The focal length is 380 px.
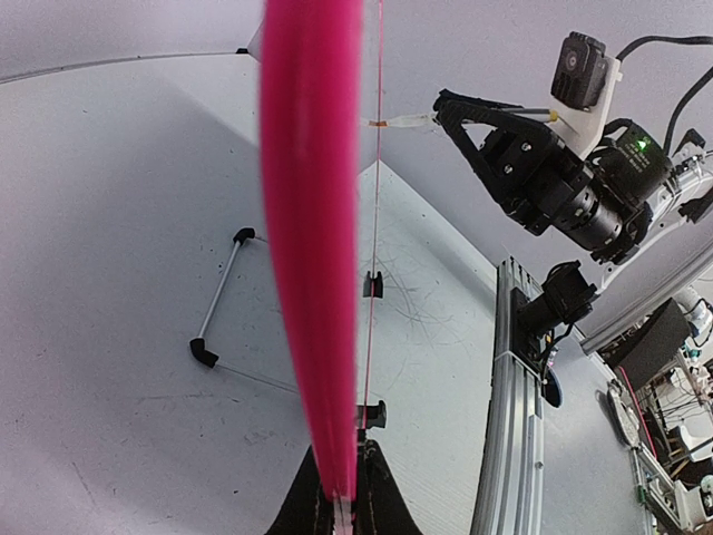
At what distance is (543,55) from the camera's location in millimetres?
563

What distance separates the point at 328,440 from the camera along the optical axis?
0.05m

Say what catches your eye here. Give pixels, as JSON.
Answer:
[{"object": "wire stand", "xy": [217, 295]}]

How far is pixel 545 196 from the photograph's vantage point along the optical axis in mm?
238

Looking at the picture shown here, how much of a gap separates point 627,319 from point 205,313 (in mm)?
887

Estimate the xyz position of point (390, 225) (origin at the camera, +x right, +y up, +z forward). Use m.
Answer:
(0.067, 0.054, 0.584)

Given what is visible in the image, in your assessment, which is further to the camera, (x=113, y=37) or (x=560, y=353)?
(x=560, y=353)

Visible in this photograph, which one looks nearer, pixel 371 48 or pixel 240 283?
pixel 240 283

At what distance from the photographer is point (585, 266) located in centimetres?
68.5

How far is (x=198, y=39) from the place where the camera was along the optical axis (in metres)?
0.58

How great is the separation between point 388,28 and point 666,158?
1.928 feet

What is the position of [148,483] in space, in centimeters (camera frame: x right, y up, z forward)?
(-12.3, -13.8, 18.6)

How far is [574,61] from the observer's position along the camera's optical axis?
211 mm

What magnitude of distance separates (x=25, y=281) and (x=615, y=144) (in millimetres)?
477

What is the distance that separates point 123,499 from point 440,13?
2.644 ft

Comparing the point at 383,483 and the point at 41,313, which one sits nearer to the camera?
the point at 383,483

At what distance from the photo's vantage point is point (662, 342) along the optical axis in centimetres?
104.9

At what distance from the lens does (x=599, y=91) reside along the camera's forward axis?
0.693 feet
